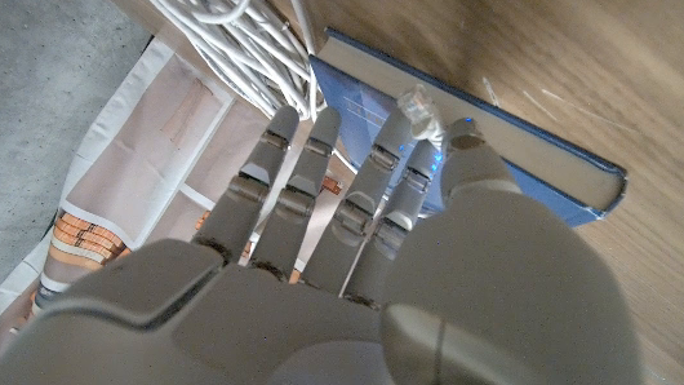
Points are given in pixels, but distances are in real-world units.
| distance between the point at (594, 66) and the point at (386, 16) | 0.08 m |
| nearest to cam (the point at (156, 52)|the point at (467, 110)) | The point at (467, 110) |
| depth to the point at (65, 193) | 0.53 m |
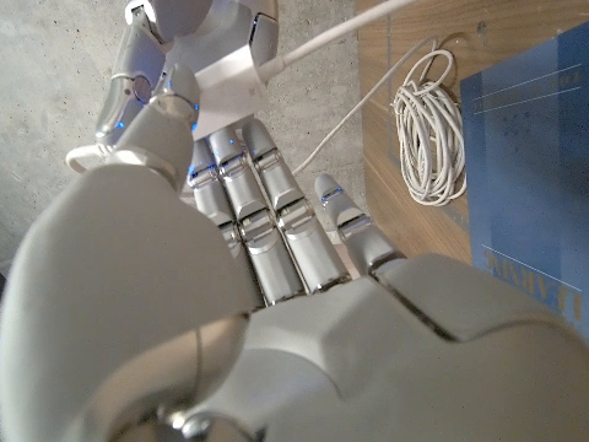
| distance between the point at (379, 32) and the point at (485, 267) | 0.48 m |
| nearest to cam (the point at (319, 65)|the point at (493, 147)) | The point at (493, 147) |
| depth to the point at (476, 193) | 0.35 m |
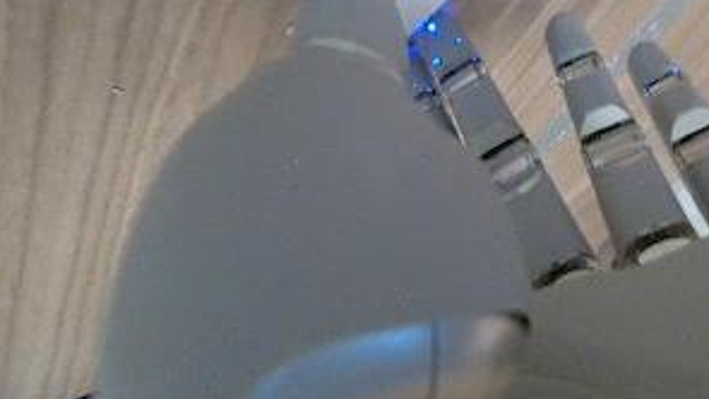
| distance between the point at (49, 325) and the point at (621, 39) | 0.26 m |
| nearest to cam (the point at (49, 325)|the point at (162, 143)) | The point at (162, 143) |
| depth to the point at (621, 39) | 0.22 m |
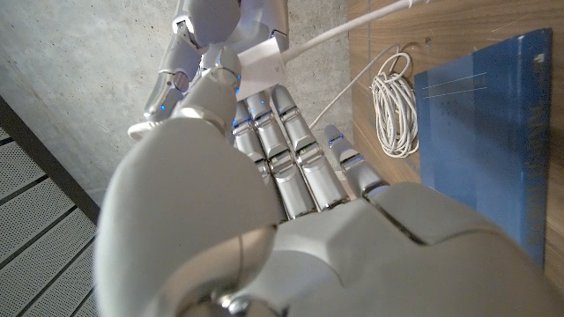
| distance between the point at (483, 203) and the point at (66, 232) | 1.59 m |
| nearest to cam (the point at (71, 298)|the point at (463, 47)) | The point at (463, 47) |
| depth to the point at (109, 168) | 1.04 m |
